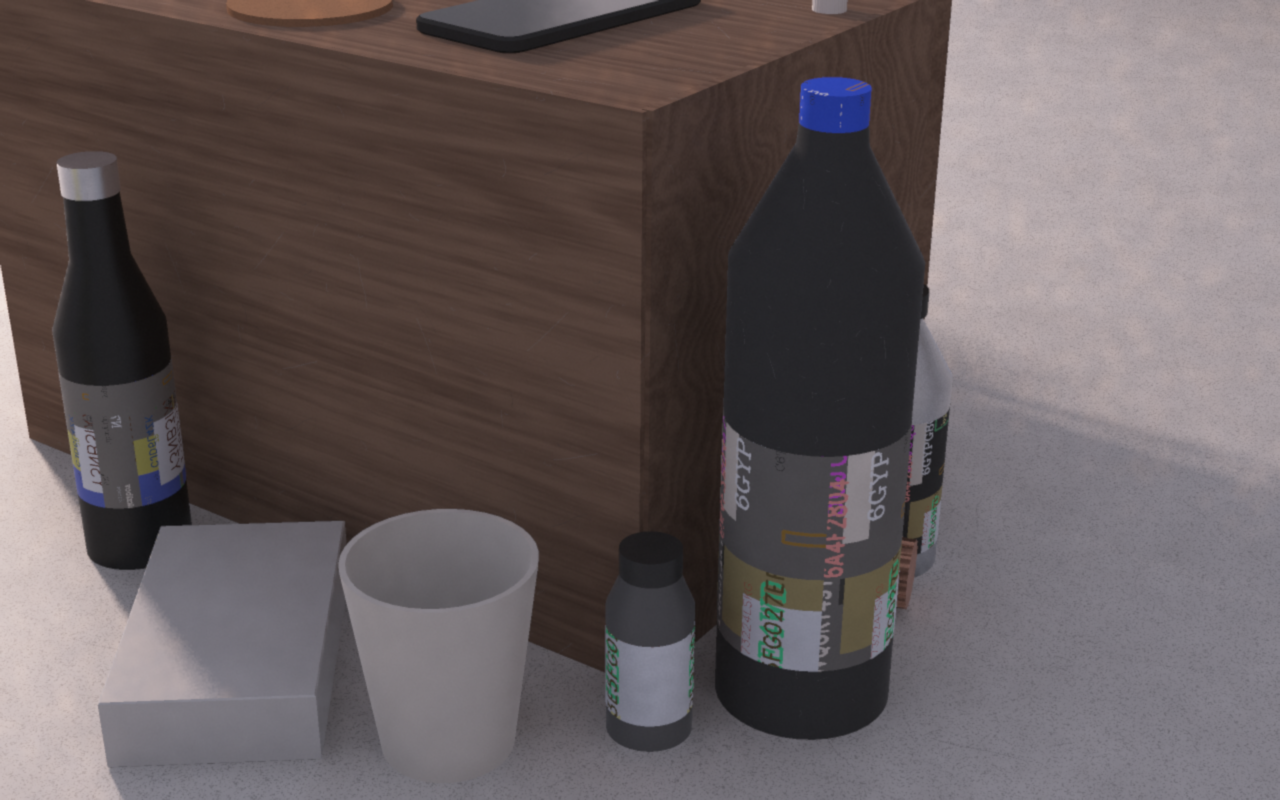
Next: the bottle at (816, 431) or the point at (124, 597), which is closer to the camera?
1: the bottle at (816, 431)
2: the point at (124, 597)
1
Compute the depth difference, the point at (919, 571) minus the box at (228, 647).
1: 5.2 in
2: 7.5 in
1
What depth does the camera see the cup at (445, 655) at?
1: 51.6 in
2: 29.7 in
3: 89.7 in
2
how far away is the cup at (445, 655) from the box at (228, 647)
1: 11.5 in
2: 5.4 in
2
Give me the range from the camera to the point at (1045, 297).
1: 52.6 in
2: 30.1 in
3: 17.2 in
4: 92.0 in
1
